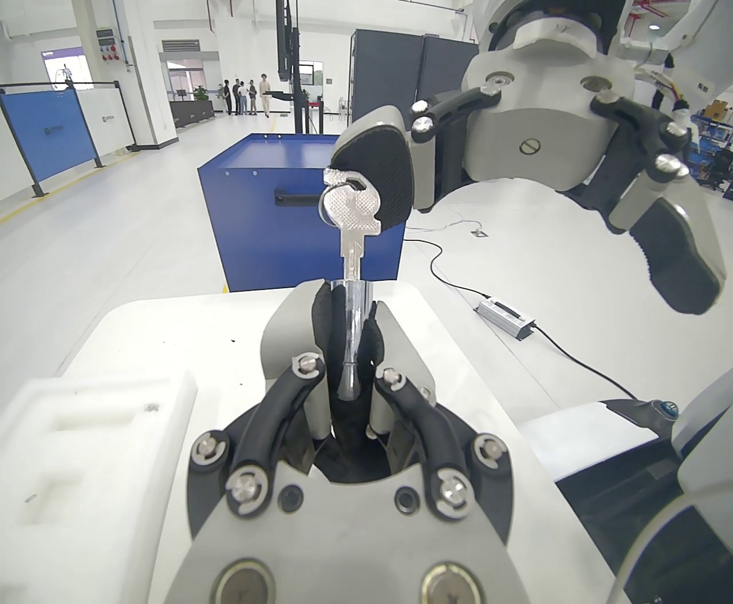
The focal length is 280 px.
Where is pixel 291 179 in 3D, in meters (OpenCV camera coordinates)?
(-0.111, -0.240, 0.512)

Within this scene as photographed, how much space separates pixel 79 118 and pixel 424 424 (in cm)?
573.2

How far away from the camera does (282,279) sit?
0.624 m

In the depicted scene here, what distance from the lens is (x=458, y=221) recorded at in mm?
2759

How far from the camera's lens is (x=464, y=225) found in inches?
104.88

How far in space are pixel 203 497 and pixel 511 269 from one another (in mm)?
2323

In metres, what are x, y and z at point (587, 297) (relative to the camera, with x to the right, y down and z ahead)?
(1.559, -0.062, 1.732)

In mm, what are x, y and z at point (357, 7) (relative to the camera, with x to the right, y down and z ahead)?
(127, -5486, 4640)

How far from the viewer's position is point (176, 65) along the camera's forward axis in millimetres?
5215

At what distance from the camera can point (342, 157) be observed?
12.0 cm

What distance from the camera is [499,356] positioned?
1292 mm

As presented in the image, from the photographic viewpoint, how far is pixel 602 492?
1.876ft

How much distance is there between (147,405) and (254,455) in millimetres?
331

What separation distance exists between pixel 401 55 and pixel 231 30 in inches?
187.80

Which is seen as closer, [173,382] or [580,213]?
[173,382]

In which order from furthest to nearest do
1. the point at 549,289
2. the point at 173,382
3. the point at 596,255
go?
the point at 596,255 → the point at 549,289 → the point at 173,382

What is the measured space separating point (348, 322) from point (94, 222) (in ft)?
10.771

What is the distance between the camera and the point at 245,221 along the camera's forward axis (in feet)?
1.787

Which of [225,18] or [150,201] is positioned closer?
[150,201]

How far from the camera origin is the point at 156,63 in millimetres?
4350

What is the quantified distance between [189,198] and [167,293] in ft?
6.129

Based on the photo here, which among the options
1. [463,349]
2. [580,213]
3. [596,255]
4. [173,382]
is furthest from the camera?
[580,213]

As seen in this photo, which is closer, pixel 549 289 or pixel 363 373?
pixel 363 373
